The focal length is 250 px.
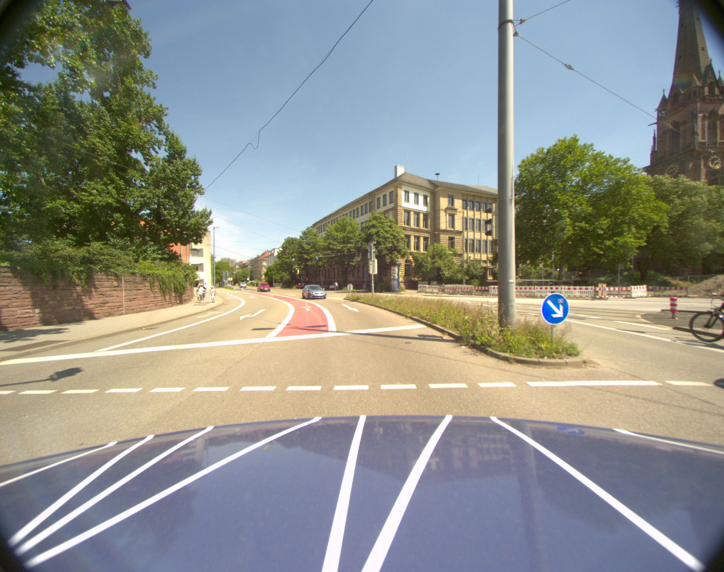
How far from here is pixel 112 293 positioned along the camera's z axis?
12929 millimetres

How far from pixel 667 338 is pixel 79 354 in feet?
53.6

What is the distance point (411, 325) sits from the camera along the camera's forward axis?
9.47 metres

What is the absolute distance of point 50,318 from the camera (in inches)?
404

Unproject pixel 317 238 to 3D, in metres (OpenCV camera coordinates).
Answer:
(-11.86, -12.81, 65.00)

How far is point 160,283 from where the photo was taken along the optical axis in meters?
16.7

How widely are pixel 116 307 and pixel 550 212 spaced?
42540 millimetres

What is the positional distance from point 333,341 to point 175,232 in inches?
944

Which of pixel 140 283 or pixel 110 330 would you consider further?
pixel 140 283

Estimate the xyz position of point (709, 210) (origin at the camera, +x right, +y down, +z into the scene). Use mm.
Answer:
(42841, -9661, 31480)

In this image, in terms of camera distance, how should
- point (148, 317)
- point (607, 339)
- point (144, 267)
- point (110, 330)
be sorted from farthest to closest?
1. point (144, 267)
2. point (148, 317)
3. point (110, 330)
4. point (607, 339)

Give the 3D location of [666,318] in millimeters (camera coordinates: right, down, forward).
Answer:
(12631, 1252, 10586)

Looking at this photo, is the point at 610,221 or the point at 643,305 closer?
the point at 643,305

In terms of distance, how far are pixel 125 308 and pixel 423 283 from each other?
38388mm

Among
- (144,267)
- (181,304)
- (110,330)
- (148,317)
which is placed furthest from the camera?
(181,304)

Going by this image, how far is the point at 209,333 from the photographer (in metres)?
9.50

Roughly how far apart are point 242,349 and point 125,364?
241 cm

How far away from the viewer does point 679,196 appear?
106ft

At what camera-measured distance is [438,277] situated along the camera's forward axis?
42051 mm

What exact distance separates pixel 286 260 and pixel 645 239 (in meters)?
70.3

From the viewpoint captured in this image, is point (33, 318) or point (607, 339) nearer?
point (607, 339)

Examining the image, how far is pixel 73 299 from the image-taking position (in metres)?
11.1

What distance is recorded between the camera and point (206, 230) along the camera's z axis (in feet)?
84.9
